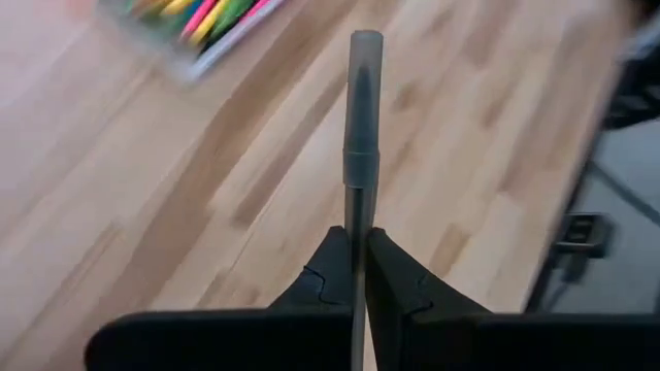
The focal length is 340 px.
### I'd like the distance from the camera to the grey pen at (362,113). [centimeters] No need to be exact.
About 9 cm

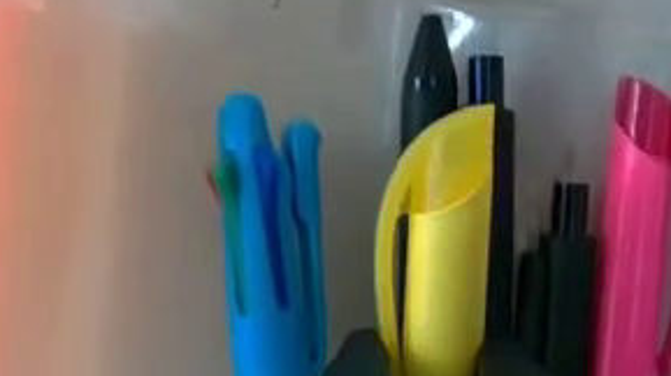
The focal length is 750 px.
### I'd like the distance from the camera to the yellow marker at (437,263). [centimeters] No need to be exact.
About 10 cm

